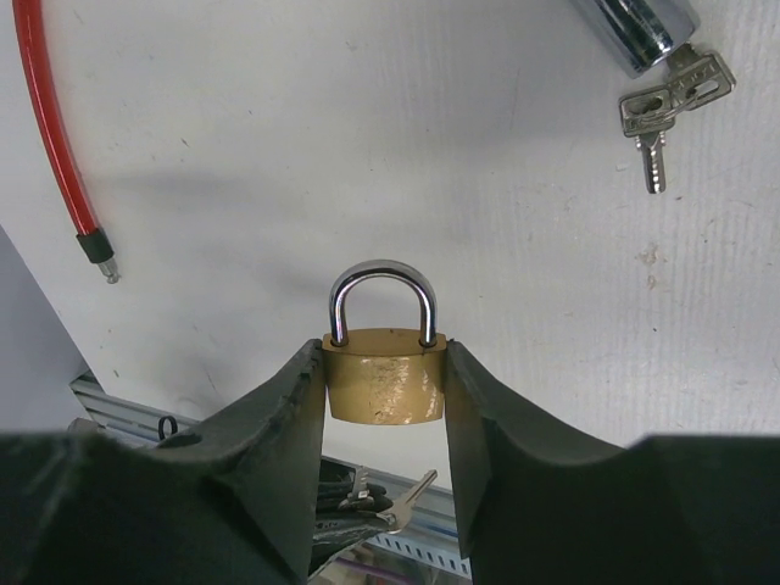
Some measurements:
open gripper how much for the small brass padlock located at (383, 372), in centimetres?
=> Something like 3.7 centimetres.
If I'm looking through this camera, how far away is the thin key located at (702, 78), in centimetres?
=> The depth is 16.2 centimetres.
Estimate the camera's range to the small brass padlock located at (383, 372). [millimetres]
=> I'd estimate 136 millimetres.
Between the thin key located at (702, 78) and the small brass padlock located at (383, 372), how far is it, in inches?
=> Looks like 5.8 inches.
